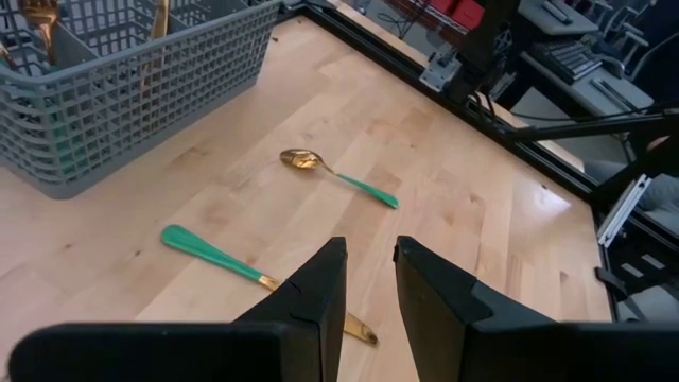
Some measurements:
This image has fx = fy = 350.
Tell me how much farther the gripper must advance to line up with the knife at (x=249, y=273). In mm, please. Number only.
181

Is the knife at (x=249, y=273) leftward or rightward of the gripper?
left

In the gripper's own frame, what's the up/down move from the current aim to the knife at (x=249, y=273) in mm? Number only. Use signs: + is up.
-124

